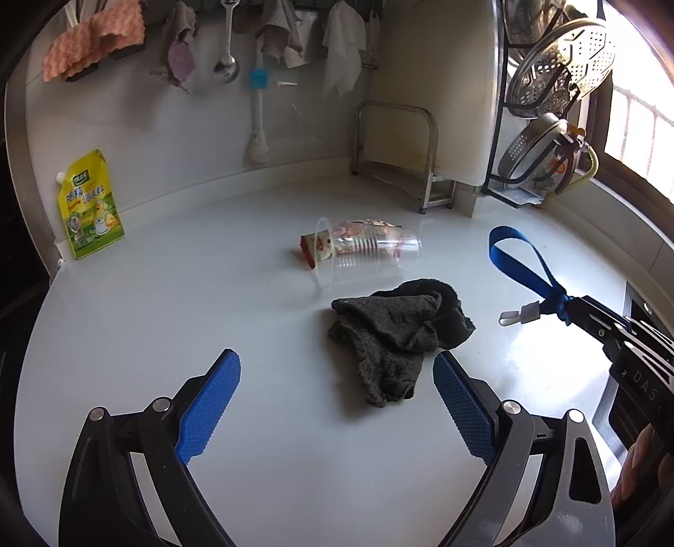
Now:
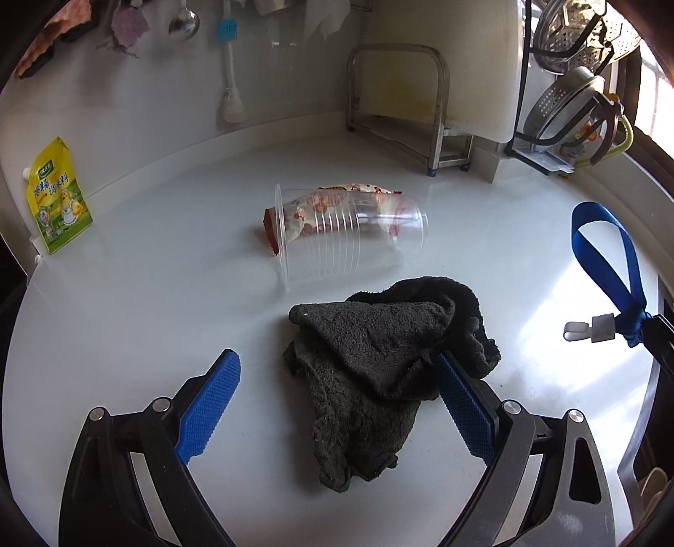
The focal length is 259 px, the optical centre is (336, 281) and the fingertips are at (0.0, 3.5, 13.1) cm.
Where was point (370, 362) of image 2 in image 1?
[390, 329]
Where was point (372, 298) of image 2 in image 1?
[387, 294]
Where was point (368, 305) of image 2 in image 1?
[385, 297]
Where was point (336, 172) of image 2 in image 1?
[344, 209]
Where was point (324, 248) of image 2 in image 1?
[348, 264]
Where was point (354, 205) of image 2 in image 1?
[370, 235]
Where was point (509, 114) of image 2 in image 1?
[482, 163]
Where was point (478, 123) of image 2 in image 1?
[459, 170]
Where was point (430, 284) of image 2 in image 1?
[424, 284]
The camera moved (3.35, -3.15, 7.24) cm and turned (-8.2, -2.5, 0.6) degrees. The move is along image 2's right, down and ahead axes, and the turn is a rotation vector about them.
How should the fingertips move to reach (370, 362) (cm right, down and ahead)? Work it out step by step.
Match in image 1: (390, 329)
Lens distortion: small
With the camera's turn undone = (390, 329) rotated by (8.2, 2.5, -0.6) degrees = (401, 291)
Shift in y = 291 − 362 = -71 px
Pixels from centre = 291 − 281 = 10 px
Depth = (focal length × move down − pixels from centre × move ahead) ÷ shift = (259 × (-3.15) − 10 × 7.24) ÷ (-71) = (-815.85 − 72.4) ÷ (-71) = -888.25 ÷ (-71) = 12.5 cm
Right of the camera ≈ 1.7 cm
Down from the camera ≈ 4.1 cm
From the fingertips = (right, down, depth) − fingertips = (1.7, 4.1, 12.5) − (0.0, 3.5, 13.1) = (1.7, 0.6, -0.6) cm
Between the fingers? yes
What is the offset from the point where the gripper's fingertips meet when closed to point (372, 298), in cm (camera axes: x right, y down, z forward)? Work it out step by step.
Match in image 1: (387, 294)
Lens distortion: small
With the camera's turn undone = (387, 294) rotated by (8.2, 2.5, -0.6) degrees = (399, 256)
Shift in y = 256 − 298 = -42 px
Pixels from centre = 256 − 281 = -25 px
Depth = (focal length × move down − pixels from centre × move ahead) ÷ shift = (259 × (-3.15) − (-25) × 7.24) ÷ (-42) = (-815.85 − (-181)) ÷ (-42) = -634.85 ÷ (-42) = 15.1 cm
Right of the camera = (x − centre x) × depth ÷ focal length = (372 − 336) × 15.1 ÷ 259 = 2.1 cm
Down from the camera = (y − centre y) × depth ÷ focal length = (298 − 281) × 15.1 ÷ 259 = 1.0 cm
From the fingertips = (right, down, depth) − fingertips = (2.1, 1.0, 15.1) − (0.0, 3.5, 13.1) = (2.1, -2.5, 2.0) cm
Between the fingers? no
